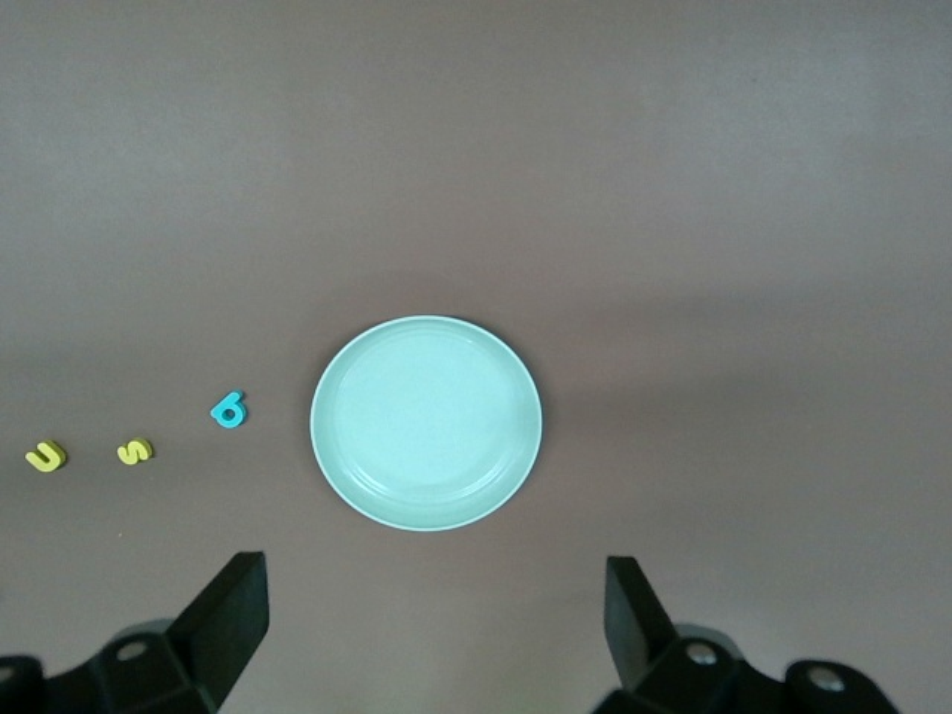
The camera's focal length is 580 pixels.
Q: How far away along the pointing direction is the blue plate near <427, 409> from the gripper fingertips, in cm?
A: 34.7 centimeters
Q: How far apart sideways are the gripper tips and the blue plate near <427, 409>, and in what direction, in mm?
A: Left by 32 millimeters
